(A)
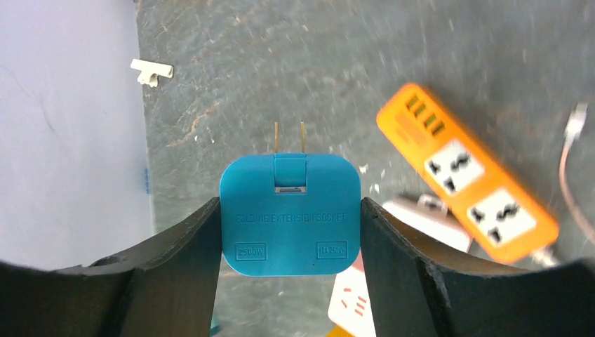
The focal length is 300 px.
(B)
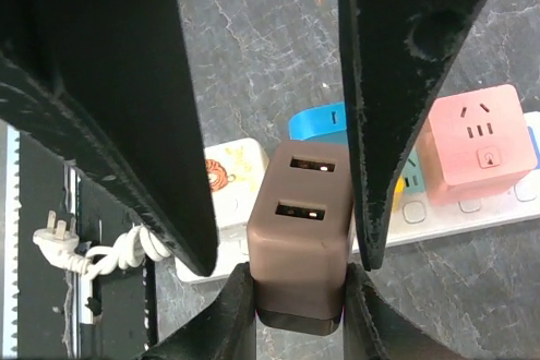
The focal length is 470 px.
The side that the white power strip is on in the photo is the right.
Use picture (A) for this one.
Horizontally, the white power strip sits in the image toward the right.
